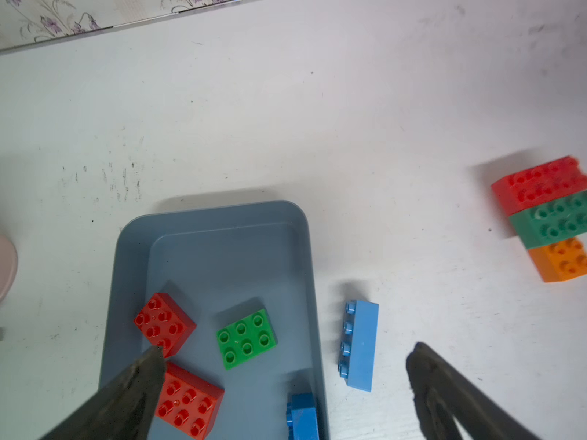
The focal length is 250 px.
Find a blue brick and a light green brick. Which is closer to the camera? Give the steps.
Blue brick: at (302, 417), depth ~ 19.3 cm
Light green brick: at (245, 338), depth ~ 22.3 cm
Comparison: 19.3 < 22.3
Closer: blue brick
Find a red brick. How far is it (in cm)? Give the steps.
Pixel: (164, 323)
Edge pixels: (144, 305), (184, 342)
Span in pixels = sqrt((184 - 144)**2 + (342 - 305)**2) = 54 px
Actual span ~ 5.0 cm
Distance = focal length * actual span / span in pixels = 250 * 5.0 / 54 = 23.1 cm
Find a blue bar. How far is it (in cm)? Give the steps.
Pixel: (357, 345)
Edge pixels: (340, 343), (375, 347)
Span in pixels = sqrt((375 - 340)**2 + (347 - 343)**2) = 35 px
Actual span ~ 2.9 cm
Distance = focal length * actual span / span in pixels = 250 * 2.9 / 35 = 20.7 cm
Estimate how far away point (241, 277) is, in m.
0.260
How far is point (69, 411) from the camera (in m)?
0.237
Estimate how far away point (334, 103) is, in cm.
31.1
